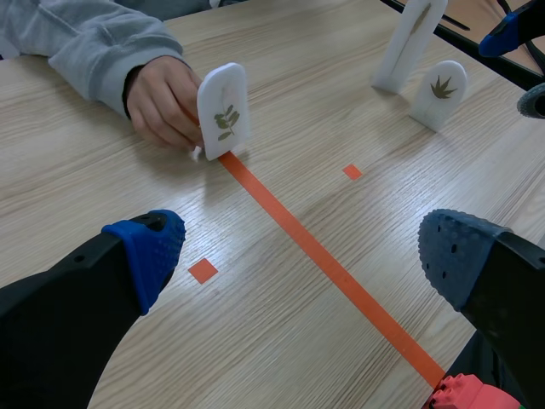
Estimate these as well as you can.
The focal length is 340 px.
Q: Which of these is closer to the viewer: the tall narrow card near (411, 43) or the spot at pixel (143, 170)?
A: the spot at pixel (143, 170)
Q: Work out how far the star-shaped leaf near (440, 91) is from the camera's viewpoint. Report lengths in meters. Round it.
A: 0.44 meters
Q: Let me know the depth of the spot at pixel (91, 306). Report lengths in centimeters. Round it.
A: 8 centimeters
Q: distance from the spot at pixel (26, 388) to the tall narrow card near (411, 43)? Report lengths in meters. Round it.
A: 0.52 meters
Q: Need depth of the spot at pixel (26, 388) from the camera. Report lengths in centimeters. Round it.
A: 6 centimeters
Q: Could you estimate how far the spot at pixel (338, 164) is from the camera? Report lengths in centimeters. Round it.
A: 41 centimeters
